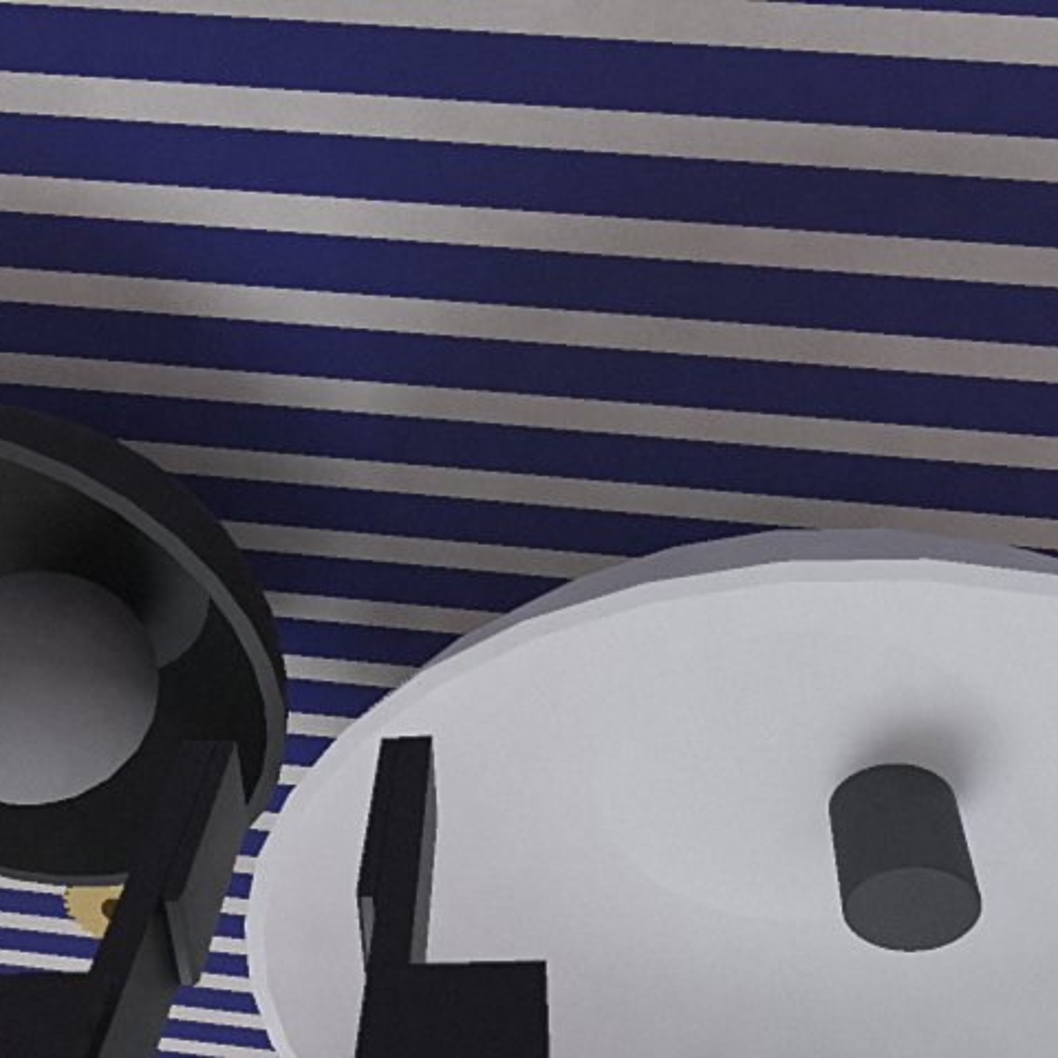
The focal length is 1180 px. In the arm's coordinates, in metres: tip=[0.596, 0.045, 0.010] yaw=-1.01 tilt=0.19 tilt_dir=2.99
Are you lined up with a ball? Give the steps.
Ball: at (34, 688)
Where the gripper would land: (444, 408)
Gap right in the image ≈ -0.060 m
Gap up in the image ≈ -0.031 m
Image right, in the arm's axes = (cos(yaw), sin(yaw)) = (cos(-1.01), sin(-1.01)) = (0.532, -0.847)
Image up, in the arm's axes = (-sin(yaw), cos(yaw)) = (0.847, 0.532)
Move = gap right * image right + gap up * image up = -0.060 * (0.532, -0.847) + (-0.031) * (0.847, 0.532) = (-0.058, 0.034) m
Target = tip + move = (0.596, 0.045) + (-0.058, 0.034) = (0.538, 0.079) m
Distance to move = sqrt((-0.058)^2 + 0.034^2) = 0.067 m
Lined up (within 0.02 m)? 0.067 >= 0.02, so no
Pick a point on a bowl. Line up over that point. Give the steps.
Bowl: at (726, 754)
Where the gripper would land: (444, 408)
Gap right in the image ≈ 0.052 m
Gap up in the image ≈ -0.070 m
Image right, in the arm's axes = (cos(yaw), sin(yaw)) = (cos(-1.01), sin(-1.01)) = (0.532, -0.847)
Image up, in the arm's axes = (-sin(yaw), cos(yaw)) = (0.847, 0.532)
Move = gap right * image right + gap up * image up = 0.052 * (0.532, -0.847) + (-0.070) * (0.847, 0.532) = (-0.032, -0.081) m
Target = tip + move = (0.596, 0.045) + (-0.032, -0.081) = (0.564, -0.036) m
Distance to move = sqrt((-0.032)^2 + (-0.081)^2) = 0.087 m
Already lined up (within 0.02 m)? 0.087 >= 0.02, so no
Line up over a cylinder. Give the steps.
Cylinder: at (902, 858)
Where the gripper would land: (444, 408)
Gap right in the image ≈ 0.081 m
Gap up in the image ≈ -0.070 m
Image right, in the arm's axes = (cos(yaw), sin(yaw)) = (cos(-1.01), sin(-1.01)) = (0.532, -0.847)
Image up, in the arm's axes = (-sin(yaw), cos(yaw)) = (0.847, 0.532)
Move = gap right * image right + gap up * image up = 0.081 * (0.532, -0.847) + (-0.070) * (0.847, 0.532) = (-0.016, -0.106) m
Target = tip + move = (0.596, 0.045) + (-0.016, -0.106) = (0.580, -0.061) m
Distance to move = sqrt((-0.016)^2 + (-0.106)^2) = 0.107 m
Already lined up (within 0.02 m)? 0.107 >= 0.02, so no
